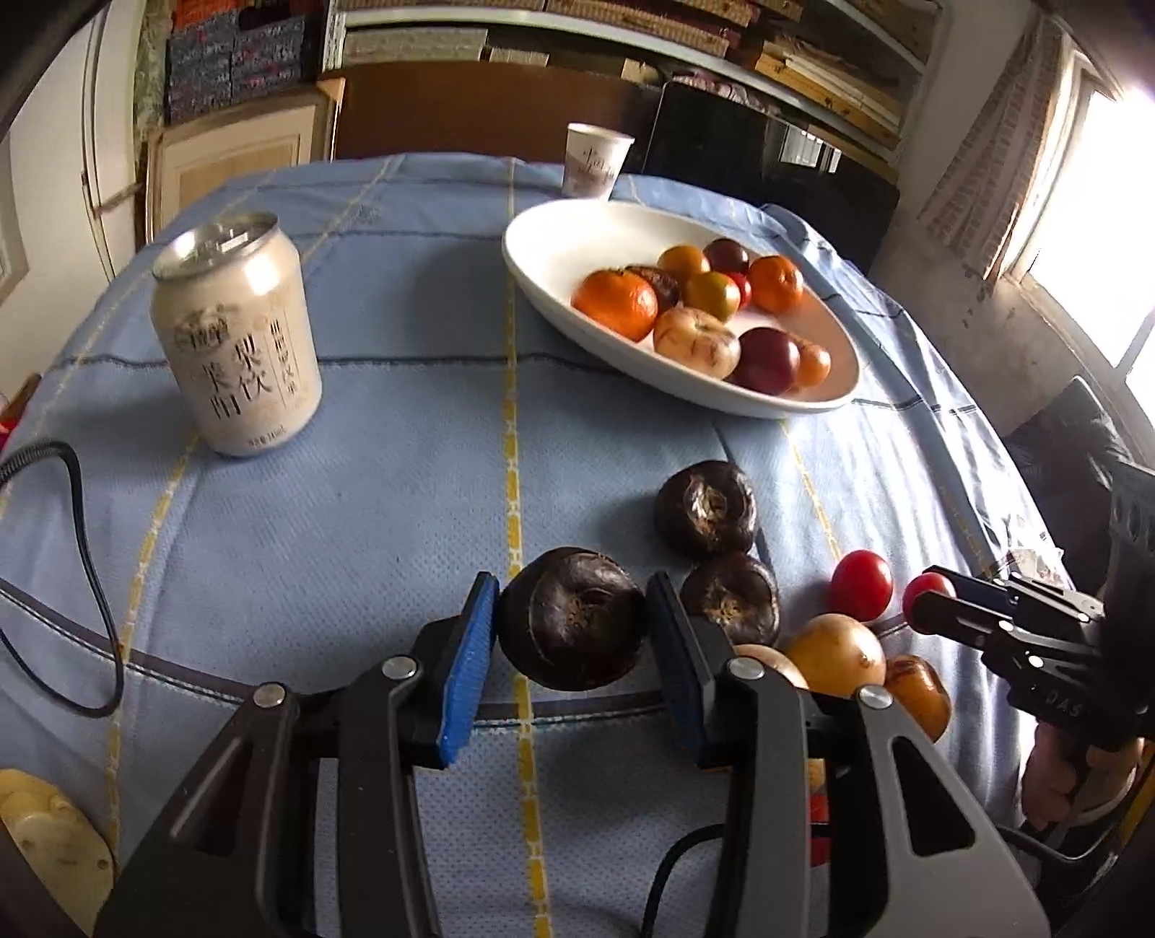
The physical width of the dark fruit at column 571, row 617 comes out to 4 centimetres.
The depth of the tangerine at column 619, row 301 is 21 centimetres.
